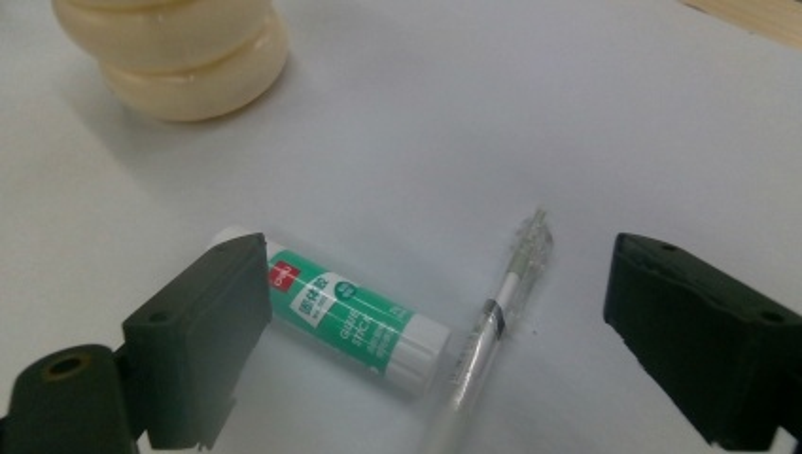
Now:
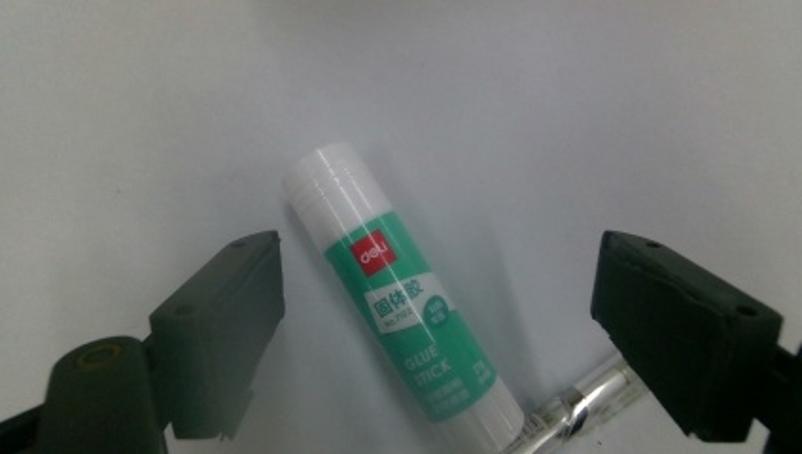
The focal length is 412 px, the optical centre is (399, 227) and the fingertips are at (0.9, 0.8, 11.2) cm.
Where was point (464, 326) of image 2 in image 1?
[372, 292]
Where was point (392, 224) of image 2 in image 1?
[288, 255]
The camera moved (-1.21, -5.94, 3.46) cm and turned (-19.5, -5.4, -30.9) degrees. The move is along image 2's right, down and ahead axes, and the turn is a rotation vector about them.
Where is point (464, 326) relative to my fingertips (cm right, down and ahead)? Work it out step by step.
Same point in image 1: (372, 292)
Lens distortion: small
Corrected for the turn = (372, 292) rotated by (19.5, 5.4, 30.9) degrees = (417, 144)
Shift in y = 144 - 326 = -182 px
Pixels from centre = 144 - 227 = -83 px
Depth = (focal length * move down - pixels from centre * move ahead) / shift = (412 * (-5.94) - (-83) * 3.46) / (-182) = (-2447.28 - (-287.18)) / (-182) = -2160.1 / (-182) = 11.9 cm
Right of the camera = (x - centre x) * depth / focal length = (464 - 399) * 11.9 / 412 = 1.9 cm
Down from the camera = (y - centre y) * depth / focal length = (326 - 227) * 11.9 / 412 = 2.9 cm
Offset = (right, down, depth) - fingertips = (1.9, 2.9, 11.9) - (0.9, 0.8, 11.2) = (1.0, 2.1, 0.7) cm
Would the fingertips close on that exact spot? no
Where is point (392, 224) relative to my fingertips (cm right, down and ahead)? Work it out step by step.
Same point in image 1: (288, 255)
Lens distortion: small
Corrected for the turn = (288, 255) rotated by (19.5, 5.4, 30.9) degrees = (362, 65)
Shift in y = 65 - 224 = -159 px
Pixels from centre = 65 - 227 = -162 px
Depth = (focal length * move down - pixels from centre * move ahead) / shift = (412 * (-5.94) - (-162) * 3.46) / (-159) = (-2447.28 - (-560.52)) / (-159) = -1886.76 / (-159) = 11.9 cm
Right of the camera = (x - centre x) * depth / focal length = (392 - 399) * 11.9 / 412 = -0.2 cm
Down from the camera = (y - centre y) * depth / focal length = (224 - 227) * 11.9 / 412 = -0.1 cm
Offset = (right, down, depth) - fingertips = (-0.2, -0.1, 11.9) - (0.9, 0.8, 11.2) = (-1.1, -0.9, 0.7) cm
Would the fingertips close on that exact spot? maybe
